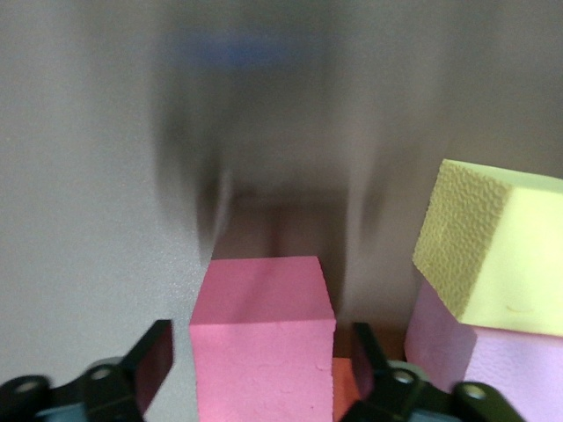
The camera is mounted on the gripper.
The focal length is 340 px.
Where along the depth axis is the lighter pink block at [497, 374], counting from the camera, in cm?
Depth: 14.3 cm.
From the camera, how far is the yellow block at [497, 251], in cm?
It's roughly 12.9 cm from the lens.
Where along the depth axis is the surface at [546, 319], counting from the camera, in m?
Estimated at 0.140 m.
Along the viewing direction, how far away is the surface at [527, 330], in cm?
That's 14.2 cm.
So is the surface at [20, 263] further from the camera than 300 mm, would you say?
No
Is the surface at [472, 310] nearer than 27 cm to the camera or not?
Yes
